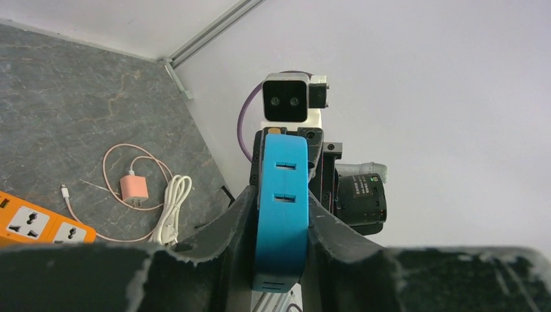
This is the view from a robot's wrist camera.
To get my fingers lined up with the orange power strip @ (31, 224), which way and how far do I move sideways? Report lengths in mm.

305 to the left

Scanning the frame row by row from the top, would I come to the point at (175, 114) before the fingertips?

yes

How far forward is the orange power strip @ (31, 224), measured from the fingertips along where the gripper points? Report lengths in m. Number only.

0.075

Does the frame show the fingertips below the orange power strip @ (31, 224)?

no

